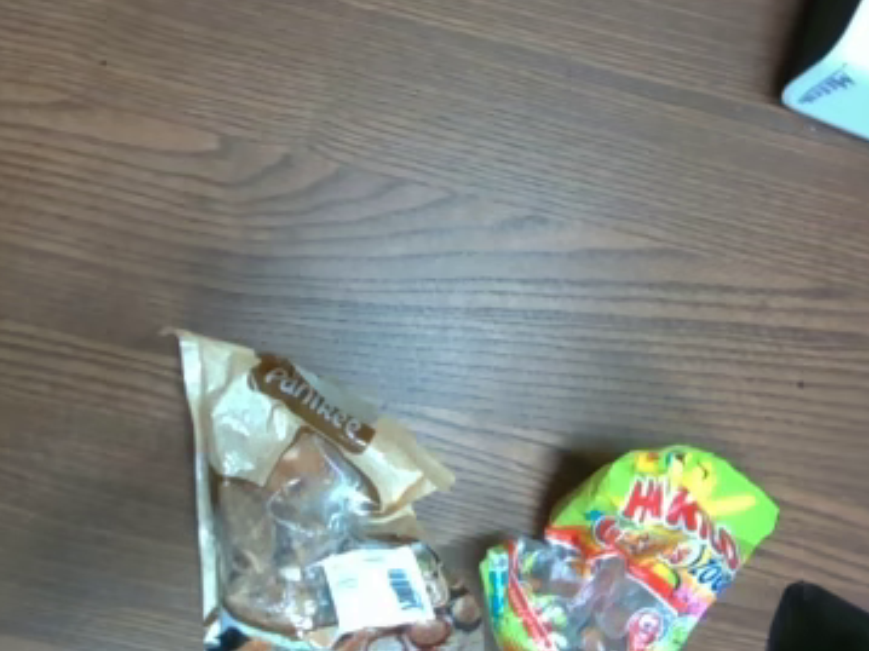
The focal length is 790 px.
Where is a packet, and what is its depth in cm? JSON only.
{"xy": [599, 591], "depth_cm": 40.1}
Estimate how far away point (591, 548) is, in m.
0.401
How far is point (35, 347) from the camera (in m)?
0.416
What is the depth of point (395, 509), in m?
0.411
